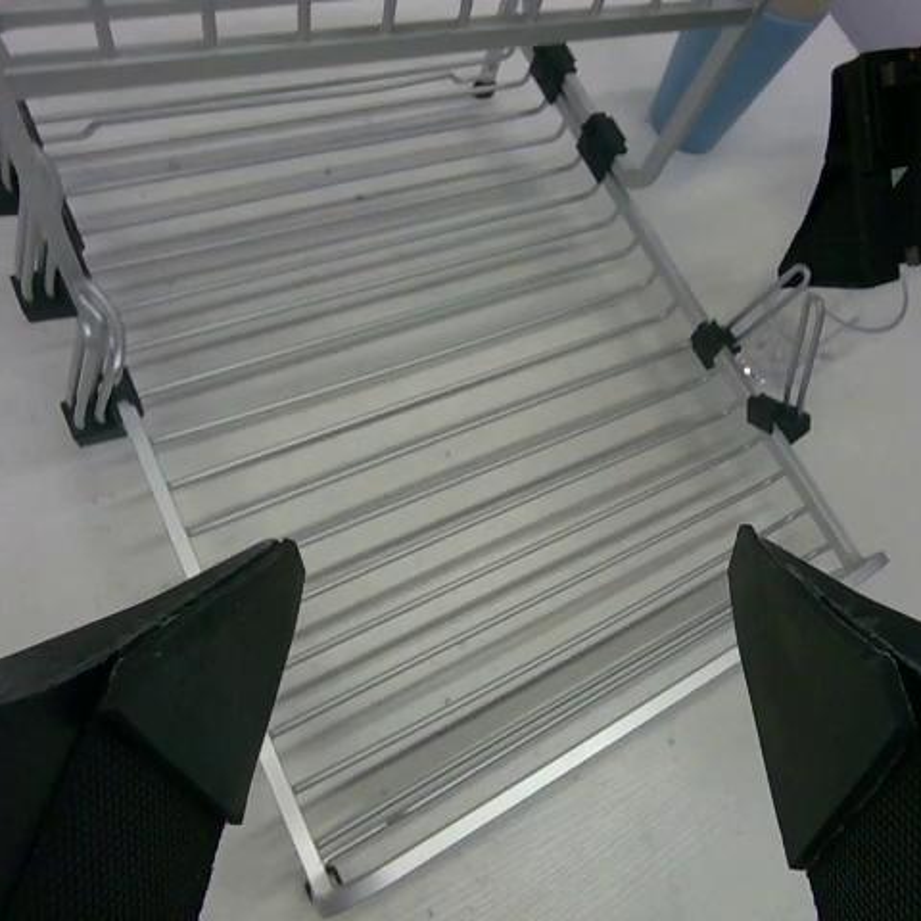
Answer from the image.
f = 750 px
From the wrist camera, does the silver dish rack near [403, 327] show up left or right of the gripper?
Confirmed: left.

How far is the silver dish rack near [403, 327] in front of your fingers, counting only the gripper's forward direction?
0.286 m ahead.

